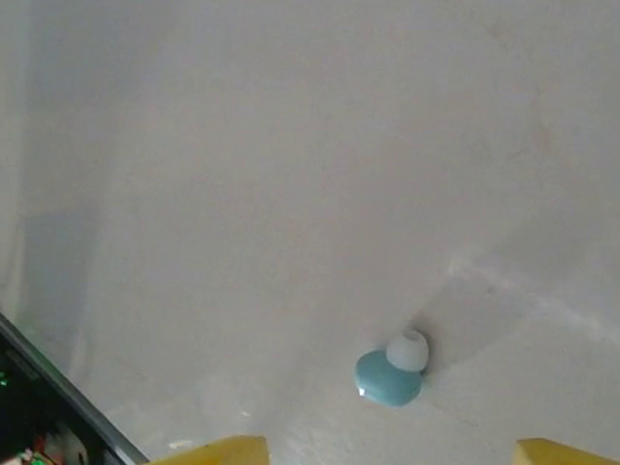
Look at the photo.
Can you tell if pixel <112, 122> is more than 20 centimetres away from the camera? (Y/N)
Y
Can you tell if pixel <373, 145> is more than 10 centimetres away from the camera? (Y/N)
Y
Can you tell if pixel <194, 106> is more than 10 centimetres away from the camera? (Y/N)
Y
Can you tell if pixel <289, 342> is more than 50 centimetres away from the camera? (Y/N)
N
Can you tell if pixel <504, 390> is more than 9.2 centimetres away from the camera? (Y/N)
Y
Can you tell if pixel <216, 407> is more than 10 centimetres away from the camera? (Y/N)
Y
